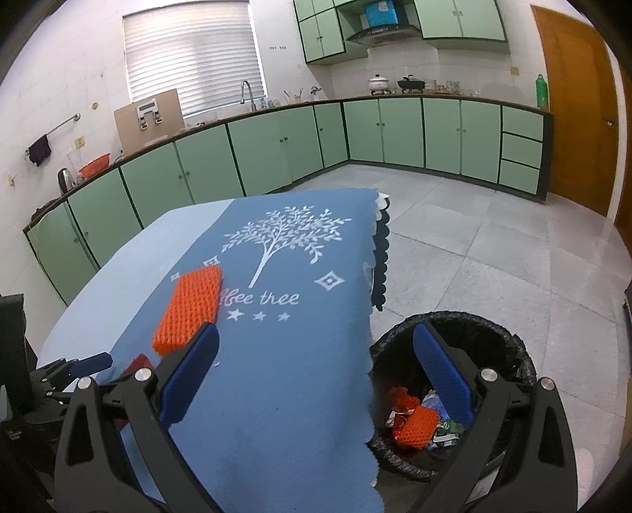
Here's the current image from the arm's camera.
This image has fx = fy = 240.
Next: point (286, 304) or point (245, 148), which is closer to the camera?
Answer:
Point (286, 304).
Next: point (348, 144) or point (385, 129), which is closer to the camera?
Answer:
Point (385, 129).
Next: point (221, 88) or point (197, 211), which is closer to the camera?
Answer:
Point (197, 211).
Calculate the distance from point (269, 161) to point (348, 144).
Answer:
About 1.04 metres, straight-line.
